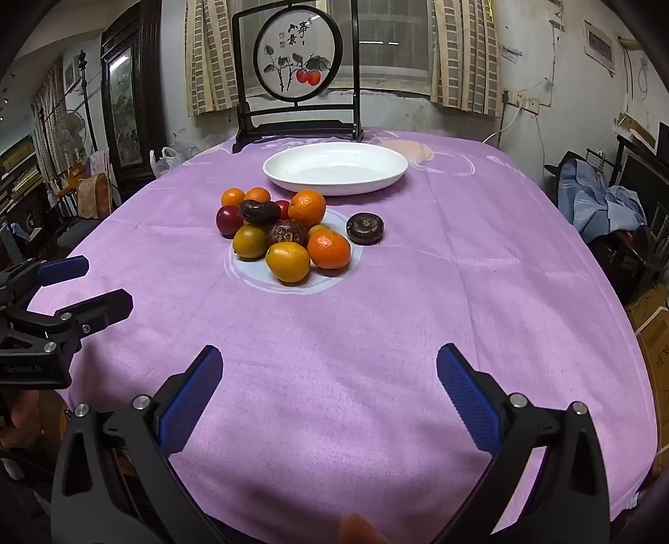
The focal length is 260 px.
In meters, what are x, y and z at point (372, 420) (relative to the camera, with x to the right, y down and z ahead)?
(0.026, 0.093, 0.141)

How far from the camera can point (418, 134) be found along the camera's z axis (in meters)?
0.648

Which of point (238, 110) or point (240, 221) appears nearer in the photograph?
point (240, 221)

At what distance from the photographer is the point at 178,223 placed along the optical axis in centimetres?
35.2

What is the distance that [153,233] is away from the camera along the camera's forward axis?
1.109 ft

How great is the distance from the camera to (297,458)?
4.84 inches

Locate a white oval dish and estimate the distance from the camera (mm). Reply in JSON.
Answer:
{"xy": [376, 180], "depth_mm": 340}

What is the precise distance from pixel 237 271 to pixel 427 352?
20.1cm

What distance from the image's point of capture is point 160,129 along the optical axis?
121.6cm

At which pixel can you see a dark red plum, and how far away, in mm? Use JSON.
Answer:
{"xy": [228, 221], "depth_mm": 296}

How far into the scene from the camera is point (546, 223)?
12.23 inches

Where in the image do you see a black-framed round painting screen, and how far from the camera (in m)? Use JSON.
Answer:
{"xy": [298, 63], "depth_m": 0.509}

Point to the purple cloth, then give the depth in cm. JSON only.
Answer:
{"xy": [460, 293], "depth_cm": 21.9}

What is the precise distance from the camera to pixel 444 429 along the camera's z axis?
0.131m

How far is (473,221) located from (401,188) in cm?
13.9

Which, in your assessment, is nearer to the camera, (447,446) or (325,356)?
(447,446)

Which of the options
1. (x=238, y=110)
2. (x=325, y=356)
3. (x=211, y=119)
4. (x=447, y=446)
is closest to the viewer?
(x=447, y=446)

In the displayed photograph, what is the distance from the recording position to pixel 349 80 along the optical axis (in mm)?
1008

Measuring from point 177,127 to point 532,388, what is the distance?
1991 millimetres

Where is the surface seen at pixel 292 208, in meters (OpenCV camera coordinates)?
(-0.043, -0.072, 0.276)

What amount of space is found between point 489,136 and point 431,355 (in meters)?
1.315
